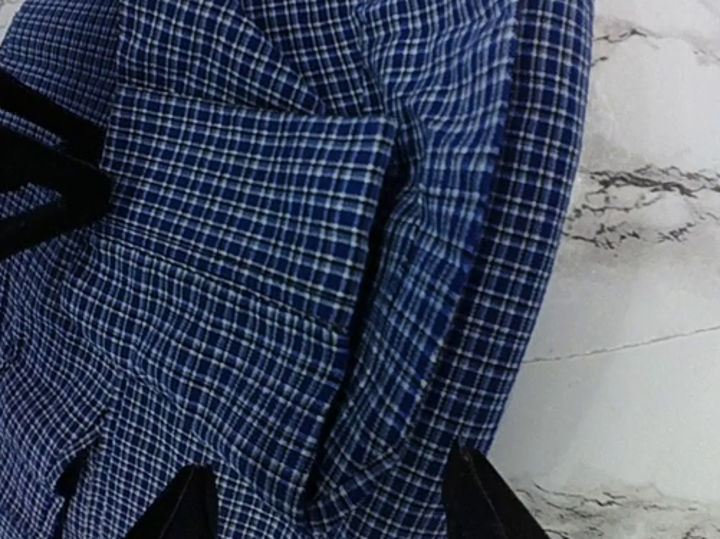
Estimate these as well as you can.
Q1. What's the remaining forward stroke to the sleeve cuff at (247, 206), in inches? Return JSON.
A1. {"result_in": 2.6}

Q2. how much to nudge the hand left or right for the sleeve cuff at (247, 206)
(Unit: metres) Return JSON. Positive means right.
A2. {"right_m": -0.019}

